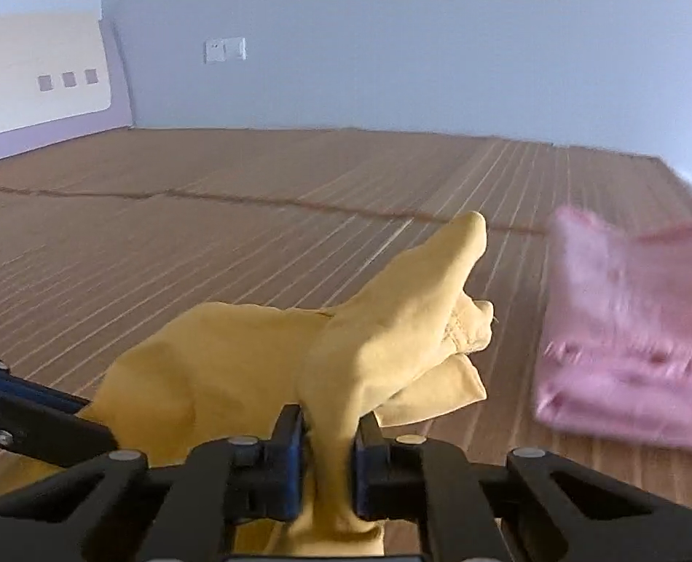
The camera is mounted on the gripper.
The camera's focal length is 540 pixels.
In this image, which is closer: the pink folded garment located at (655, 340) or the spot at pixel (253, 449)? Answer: the spot at pixel (253, 449)
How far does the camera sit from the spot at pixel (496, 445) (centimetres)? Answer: 31.9 centimetres
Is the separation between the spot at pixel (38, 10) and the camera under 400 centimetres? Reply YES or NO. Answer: YES
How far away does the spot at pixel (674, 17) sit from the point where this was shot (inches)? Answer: 48.3 inches
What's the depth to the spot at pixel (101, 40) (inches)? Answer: 69.5 inches
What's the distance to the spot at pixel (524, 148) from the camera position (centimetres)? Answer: 129.4 centimetres
